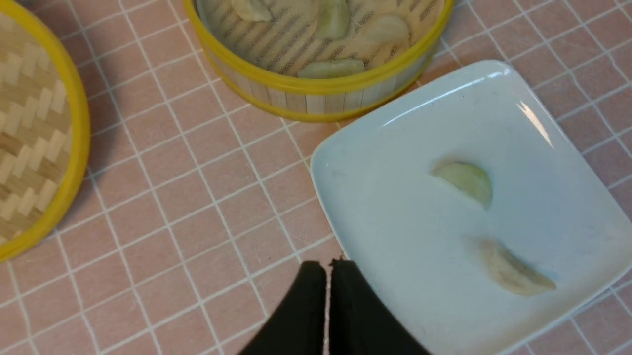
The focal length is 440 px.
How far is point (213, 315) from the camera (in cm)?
39.5
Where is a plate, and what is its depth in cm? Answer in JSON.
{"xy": [395, 222], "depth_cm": 41.2}
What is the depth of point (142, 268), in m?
0.407
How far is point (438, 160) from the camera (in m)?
0.428
